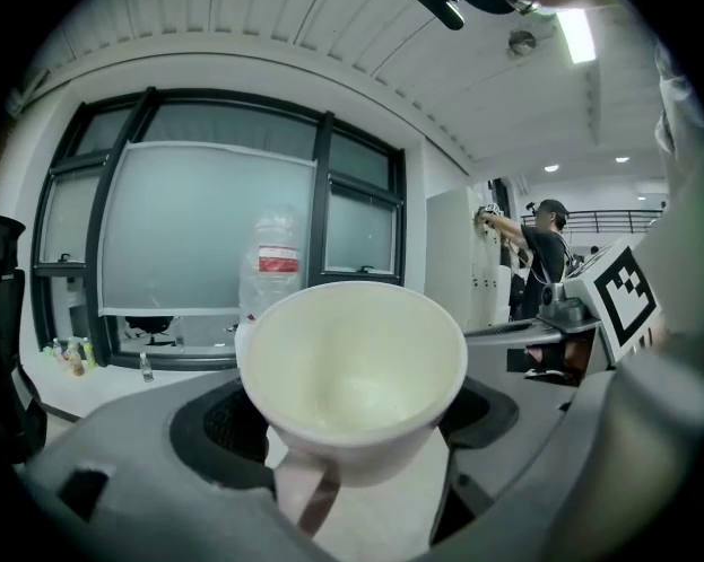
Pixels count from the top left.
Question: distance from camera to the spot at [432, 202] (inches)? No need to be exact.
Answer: 55in

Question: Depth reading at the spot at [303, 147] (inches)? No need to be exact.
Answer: 49in

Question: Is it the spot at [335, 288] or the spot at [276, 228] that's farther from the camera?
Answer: the spot at [276, 228]

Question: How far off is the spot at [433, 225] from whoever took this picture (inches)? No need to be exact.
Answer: 55in

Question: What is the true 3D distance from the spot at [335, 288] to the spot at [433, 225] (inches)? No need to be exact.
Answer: 61in

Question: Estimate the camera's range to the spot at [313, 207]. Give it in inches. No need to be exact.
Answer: 47in

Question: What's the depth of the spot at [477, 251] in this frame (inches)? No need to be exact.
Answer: 46in

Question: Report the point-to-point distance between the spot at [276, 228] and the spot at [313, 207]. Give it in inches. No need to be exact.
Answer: 27in

